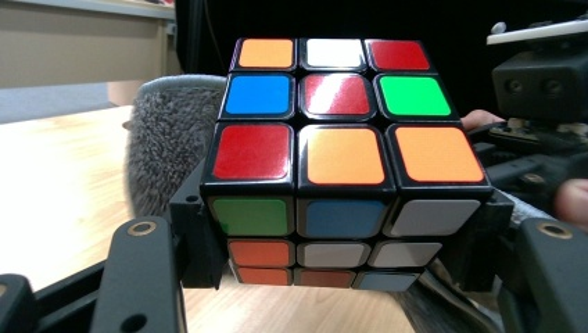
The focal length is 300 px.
(1) Compute the depth of the surface at column 218, row 181 in camera coordinates.
(A) 25.8 centimetres
(B) 6.8 centimetres
(C) 3.5 centimetres
(D) 13.3 centimetres
Solution: B
(2) The cube at column 339, row 151 is how far from the camera?
(A) 4.6 centimetres
(B) 7.3 centimetres
(C) 1.8 centimetres
(D) 2.9 centimetres
Solution: B
(3) Which one is closer up, the surface at column 379, row 61 or the surface at column 301, row 193?
(A) the surface at column 301, row 193
(B) the surface at column 379, row 61
Solution: A
(4) Under 300 centimetres from the camera, the surface at column 217, row 22?
(A) No
(B) Yes
Solution: B
